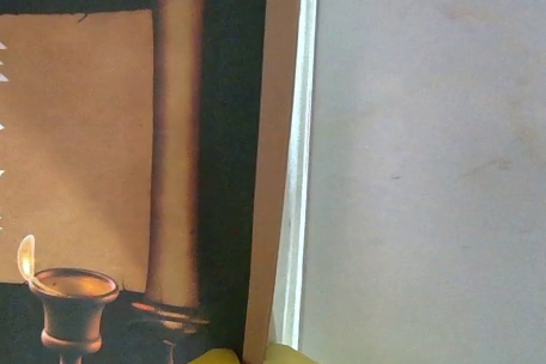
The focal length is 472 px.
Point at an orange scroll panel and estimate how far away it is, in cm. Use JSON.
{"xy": [46, 161], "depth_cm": 9.1}
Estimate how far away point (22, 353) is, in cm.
9.5
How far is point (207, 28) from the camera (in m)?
0.082
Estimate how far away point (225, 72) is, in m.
0.082
